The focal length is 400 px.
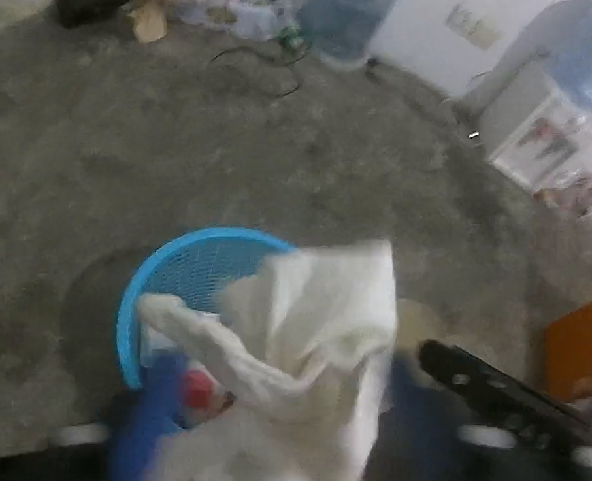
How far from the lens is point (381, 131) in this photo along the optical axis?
1018 millimetres

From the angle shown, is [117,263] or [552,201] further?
[552,201]

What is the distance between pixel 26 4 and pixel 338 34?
3.040 feet

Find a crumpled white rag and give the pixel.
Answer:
[316,331]

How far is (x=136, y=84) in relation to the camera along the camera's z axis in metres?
0.781

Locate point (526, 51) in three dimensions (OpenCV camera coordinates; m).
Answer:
(0.814, -0.673, 1.136)

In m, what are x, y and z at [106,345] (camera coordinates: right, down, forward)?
(-0.264, 0.145, 0.504)

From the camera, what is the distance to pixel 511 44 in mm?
1136

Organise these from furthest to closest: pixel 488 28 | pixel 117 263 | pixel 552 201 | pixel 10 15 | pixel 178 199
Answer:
pixel 552 201, pixel 488 28, pixel 10 15, pixel 178 199, pixel 117 263

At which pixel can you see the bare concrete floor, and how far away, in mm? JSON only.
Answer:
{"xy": [16, 180], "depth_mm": 565}

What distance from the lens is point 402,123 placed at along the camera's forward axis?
1086 mm

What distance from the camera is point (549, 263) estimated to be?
107.0cm

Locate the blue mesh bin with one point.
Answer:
[143,285]

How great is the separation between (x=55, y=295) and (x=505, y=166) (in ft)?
4.477

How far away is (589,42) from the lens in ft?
2.921

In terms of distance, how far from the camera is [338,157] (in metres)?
0.883

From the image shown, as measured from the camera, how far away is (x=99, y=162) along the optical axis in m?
0.647

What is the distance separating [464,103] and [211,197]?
1.135 m

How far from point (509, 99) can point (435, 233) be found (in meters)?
0.737

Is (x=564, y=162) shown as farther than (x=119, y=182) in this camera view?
Yes
